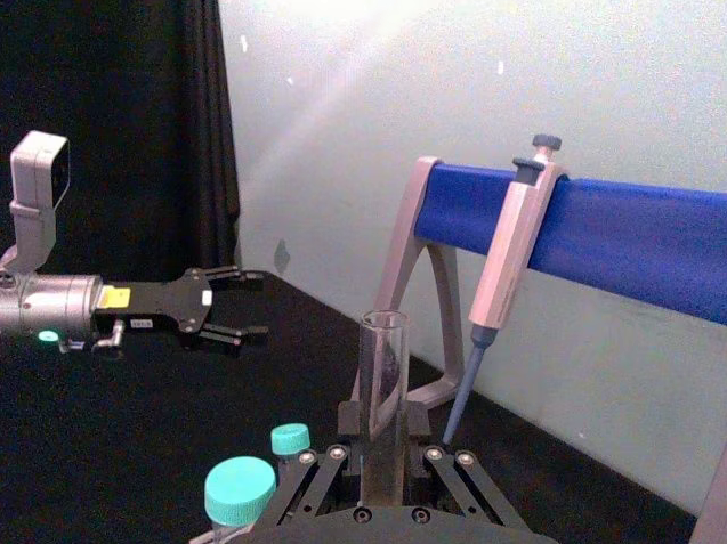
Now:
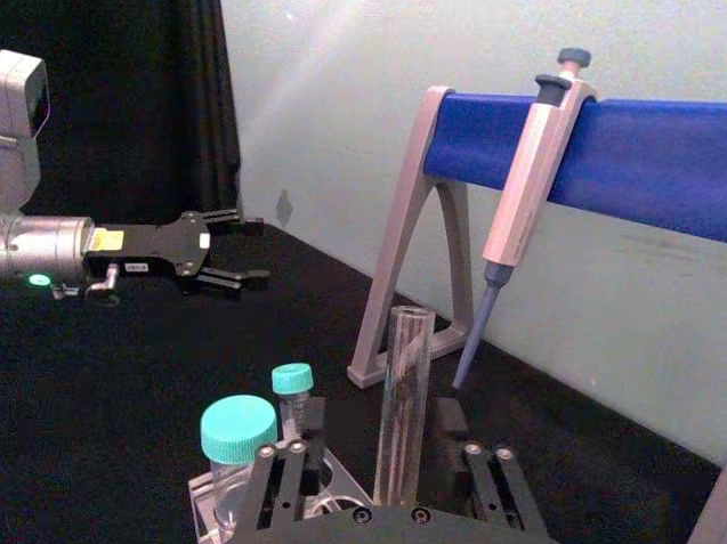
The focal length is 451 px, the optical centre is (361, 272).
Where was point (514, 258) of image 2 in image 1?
[497, 321]
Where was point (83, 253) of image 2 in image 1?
[92, 310]
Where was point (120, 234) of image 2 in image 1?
[127, 291]
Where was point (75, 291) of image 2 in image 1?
[81, 345]
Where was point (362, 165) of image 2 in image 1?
[357, 220]
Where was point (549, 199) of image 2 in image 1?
[529, 266]
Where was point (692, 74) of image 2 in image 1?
[655, 153]
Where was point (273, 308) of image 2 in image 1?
[270, 359]
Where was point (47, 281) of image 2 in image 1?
[55, 336]
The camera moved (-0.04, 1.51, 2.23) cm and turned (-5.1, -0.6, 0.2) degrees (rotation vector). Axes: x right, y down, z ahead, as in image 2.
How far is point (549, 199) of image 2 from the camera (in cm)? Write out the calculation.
In image 1: (529, 266)
Lens distortion: small
Without the rotation = (529, 266) rotated by (5.1, 0.6, -0.2) degrees = (535, 225)
Shift in y = 225 - 199 = 26 px
Pixels from centre = 225 - 272 = -47 px
Depth = (focal length * move down - pixels from centre * move ahead) / shift = (451 * 1.51 - (-47) * 2.23) / 26 = (681.01 - (-104.81)) / 26 = 785.82 / 26 = 30.2 cm
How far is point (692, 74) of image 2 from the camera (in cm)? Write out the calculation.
In image 1: (655, 153)
Lens distortion: small
Without the rotation = (655, 153) rotated by (5.1, 0.6, -0.2) degrees = (670, 107)
Shift in y = 107 - 74 = 33 px
Pixels from centre = 107 - 272 = -165 px
Depth = (focal length * move down - pixels from centre * move ahead) / shift = (451 * 1.51 - (-165) * 2.23) / 33 = (681.01 - (-367.95)) / 33 = 1048.96 / 33 = 31.8 cm
